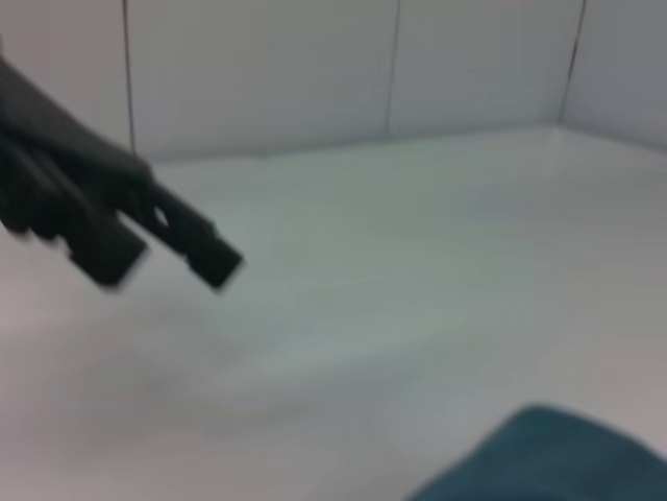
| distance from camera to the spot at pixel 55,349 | 36.4 centimeters |
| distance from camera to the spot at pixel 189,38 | 70.4 centimeters |
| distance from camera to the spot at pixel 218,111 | 75.9 centimeters |
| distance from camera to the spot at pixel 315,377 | 35.3 centimeters |
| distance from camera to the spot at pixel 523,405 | 33.5 centimeters |
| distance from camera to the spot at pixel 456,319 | 41.9 centimeters |
